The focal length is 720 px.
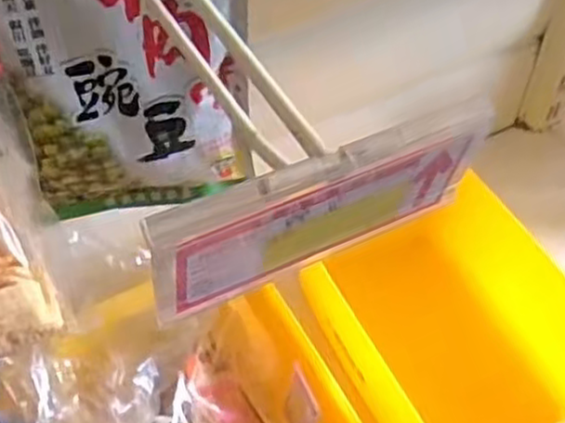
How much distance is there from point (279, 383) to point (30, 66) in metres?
0.34

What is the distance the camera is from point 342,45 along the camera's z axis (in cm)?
99.9

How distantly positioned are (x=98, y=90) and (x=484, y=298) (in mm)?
494

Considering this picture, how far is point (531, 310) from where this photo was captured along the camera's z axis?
69.7 centimetres

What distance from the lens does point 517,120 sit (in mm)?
979

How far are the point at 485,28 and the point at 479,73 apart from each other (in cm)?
6.9

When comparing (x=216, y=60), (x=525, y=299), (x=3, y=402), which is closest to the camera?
(x=216, y=60)

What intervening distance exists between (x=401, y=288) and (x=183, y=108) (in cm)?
56.5

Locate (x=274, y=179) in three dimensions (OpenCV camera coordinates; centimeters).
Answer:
(-0.2, -0.8, 17.4)

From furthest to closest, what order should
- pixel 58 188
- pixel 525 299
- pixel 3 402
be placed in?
pixel 525 299, pixel 3 402, pixel 58 188

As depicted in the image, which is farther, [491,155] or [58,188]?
[491,155]

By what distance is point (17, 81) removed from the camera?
1.347 feet

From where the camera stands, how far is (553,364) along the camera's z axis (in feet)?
2.24

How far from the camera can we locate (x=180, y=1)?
397 mm

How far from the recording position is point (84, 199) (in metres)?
0.51

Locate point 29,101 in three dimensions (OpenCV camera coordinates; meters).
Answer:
(-0.148, -0.064, 0.423)

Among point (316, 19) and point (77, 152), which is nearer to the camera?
point (77, 152)

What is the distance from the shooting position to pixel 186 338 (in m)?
0.57

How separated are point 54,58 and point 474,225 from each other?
18.99 inches

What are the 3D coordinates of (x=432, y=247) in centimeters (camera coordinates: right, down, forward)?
(18.9, 4.5, 89.8)

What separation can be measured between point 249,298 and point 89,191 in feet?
0.63

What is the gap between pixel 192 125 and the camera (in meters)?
0.46

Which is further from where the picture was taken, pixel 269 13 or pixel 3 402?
pixel 269 13
